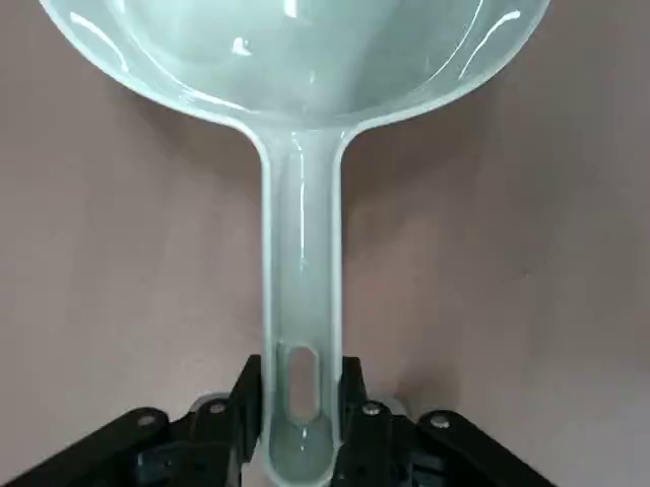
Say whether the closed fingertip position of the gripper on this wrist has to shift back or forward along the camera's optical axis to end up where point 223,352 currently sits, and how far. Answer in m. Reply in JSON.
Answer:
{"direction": "forward", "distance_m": 0.069}

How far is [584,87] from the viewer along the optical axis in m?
0.217

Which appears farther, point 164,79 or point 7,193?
point 7,193

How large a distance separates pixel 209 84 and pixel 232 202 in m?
0.060

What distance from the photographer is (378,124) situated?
0.502 feet

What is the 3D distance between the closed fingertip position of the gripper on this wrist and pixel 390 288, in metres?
0.087

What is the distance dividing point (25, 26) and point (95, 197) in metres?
0.089

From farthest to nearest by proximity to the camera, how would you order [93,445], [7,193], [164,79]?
[7,193]
[164,79]
[93,445]

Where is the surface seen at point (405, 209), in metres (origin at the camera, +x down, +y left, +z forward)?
(-0.022, -0.044, 0.220)

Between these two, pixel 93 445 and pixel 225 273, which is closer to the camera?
pixel 93 445

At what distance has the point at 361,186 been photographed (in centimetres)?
21.7

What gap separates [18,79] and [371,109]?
18.0cm

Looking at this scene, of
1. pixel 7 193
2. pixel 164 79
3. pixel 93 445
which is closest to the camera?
pixel 93 445

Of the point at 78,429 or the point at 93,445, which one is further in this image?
the point at 78,429

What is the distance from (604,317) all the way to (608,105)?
0.124 m

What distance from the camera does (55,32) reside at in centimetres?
19.9

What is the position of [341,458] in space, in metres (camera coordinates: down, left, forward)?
(0.043, -0.003, 0.081)

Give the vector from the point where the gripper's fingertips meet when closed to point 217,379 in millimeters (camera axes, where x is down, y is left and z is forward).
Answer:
(25, 55, 71)

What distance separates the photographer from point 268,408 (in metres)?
0.138

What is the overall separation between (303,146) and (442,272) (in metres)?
0.116

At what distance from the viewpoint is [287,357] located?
0.148m

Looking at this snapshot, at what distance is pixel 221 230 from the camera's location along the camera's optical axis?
21.6 cm

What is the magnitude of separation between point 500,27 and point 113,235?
0.709ft

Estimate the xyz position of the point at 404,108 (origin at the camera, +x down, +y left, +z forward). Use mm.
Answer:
(-60, -33, 167)

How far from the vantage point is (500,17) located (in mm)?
174

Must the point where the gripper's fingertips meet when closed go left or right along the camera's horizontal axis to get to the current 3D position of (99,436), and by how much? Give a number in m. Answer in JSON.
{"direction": "left", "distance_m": 0.048}

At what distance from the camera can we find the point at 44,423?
225 mm
